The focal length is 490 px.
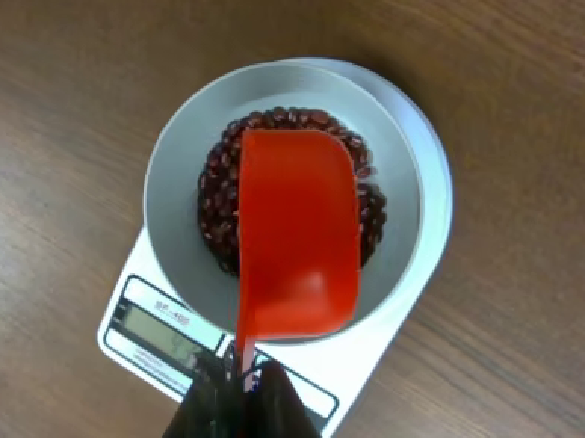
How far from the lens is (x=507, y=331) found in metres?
0.282

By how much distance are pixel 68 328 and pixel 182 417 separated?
0.974 ft

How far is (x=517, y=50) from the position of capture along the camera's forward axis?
10.55 inches

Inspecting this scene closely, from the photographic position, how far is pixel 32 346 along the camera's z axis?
1.091ft

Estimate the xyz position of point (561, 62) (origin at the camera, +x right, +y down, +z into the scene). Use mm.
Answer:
(140, -82, 265)

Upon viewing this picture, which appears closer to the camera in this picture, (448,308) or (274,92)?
(274,92)

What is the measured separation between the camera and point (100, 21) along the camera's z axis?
0.303 meters

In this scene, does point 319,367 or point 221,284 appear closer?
point 221,284

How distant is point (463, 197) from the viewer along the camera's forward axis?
10.98 inches

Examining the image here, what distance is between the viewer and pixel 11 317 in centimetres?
33.3

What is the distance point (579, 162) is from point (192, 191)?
20.3 centimetres

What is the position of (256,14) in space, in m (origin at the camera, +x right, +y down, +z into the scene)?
(-0.022, -0.122, 0.287)

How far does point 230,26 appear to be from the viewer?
0.951 ft

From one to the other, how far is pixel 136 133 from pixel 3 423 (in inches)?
9.26

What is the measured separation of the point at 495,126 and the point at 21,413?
1.194 ft

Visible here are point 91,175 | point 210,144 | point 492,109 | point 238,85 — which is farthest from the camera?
point 91,175

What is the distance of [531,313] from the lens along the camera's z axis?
0.916 ft
